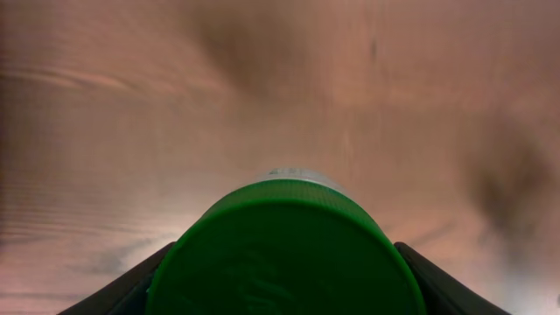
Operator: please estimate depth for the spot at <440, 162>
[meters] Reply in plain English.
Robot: Depth: 0.440 m.
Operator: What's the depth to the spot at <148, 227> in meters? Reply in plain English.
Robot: 0.350 m or so.
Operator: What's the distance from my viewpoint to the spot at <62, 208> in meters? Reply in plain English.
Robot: Approximately 0.332 m.
